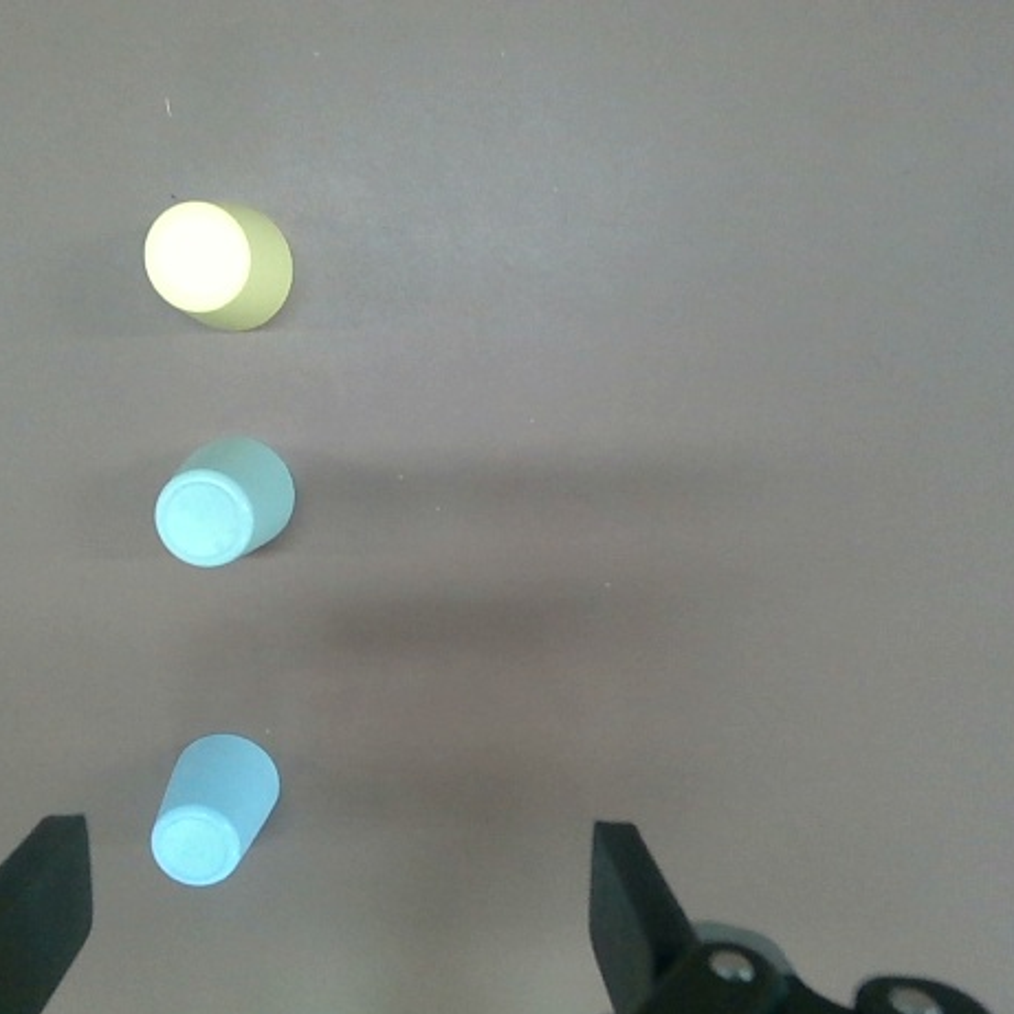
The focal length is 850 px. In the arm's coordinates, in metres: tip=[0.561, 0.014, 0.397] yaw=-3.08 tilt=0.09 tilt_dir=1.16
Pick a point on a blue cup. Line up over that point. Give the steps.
Blue cup: pixel (221, 792)
Spot straight below the gripper: (409, 501)
Offset right in the image ~ -0.119 m
Offset up in the image ~ -0.176 m
Image right, in the arm's axes = (cos(yaw), sin(yaw)) = (cos(-3.08), sin(-3.08)) = (-0.998, -0.062)
Image up, in the arm's axes = (-sin(yaw), cos(yaw)) = (0.062, -0.998)
Move = offset right * image right + offset up * image up = -0.119 * (-0.998, -0.062) + (-0.176) * (0.062, -0.998) = (0.108, 0.183) m
Goal = tip + move = (0.561, 0.014) + (0.108, 0.183) = (0.669, 0.197) m
Distance to move = sqrt(0.108**2 + 0.183**2) = 0.212 m
Lined up already (within 0.02 m)? 0.212 >= 0.02, so no
